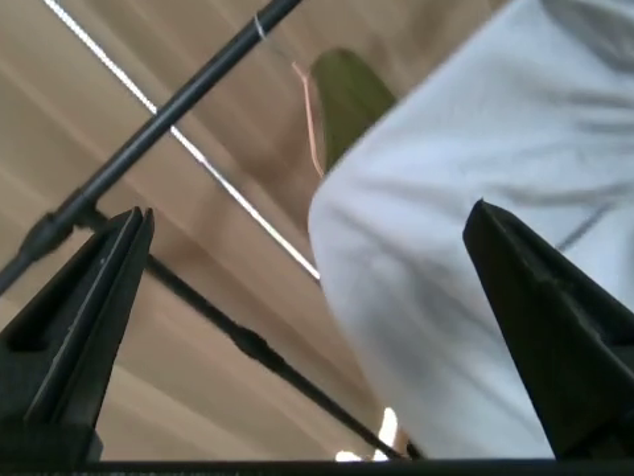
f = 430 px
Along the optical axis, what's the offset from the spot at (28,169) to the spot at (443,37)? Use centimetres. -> approximately 21.5 cm
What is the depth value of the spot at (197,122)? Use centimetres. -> approximately 61.0 cm
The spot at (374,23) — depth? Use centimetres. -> approximately 67.5 cm
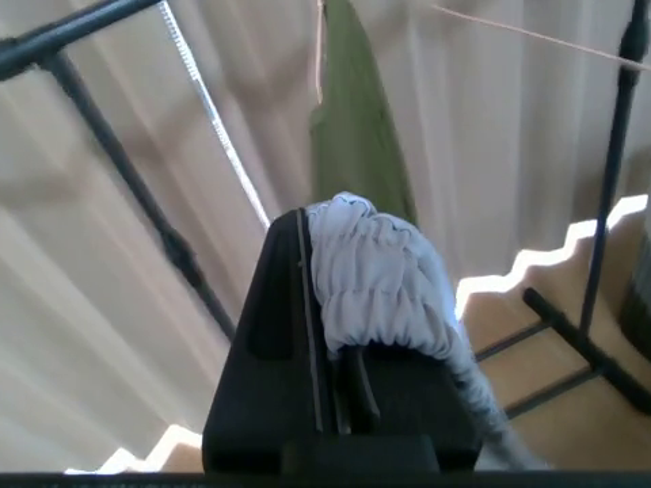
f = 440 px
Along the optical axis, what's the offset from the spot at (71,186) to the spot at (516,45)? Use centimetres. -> approximately 18.1 cm
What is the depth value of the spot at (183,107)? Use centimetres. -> approximately 65.2 cm
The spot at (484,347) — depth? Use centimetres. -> approximately 119.7 cm
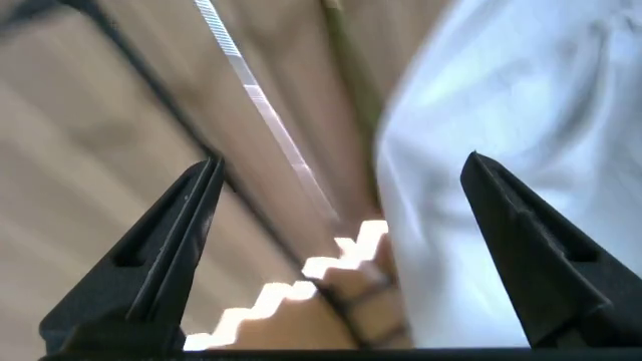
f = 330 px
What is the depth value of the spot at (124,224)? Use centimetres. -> approximately 73.0 cm
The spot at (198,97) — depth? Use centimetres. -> approximately 64.8 cm
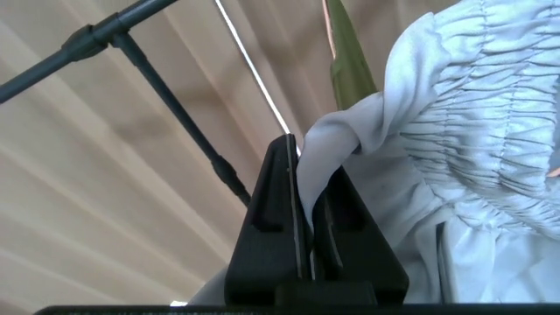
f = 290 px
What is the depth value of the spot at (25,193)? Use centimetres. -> approximately 67.6 cm
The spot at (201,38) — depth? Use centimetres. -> approximately 56.4 cm
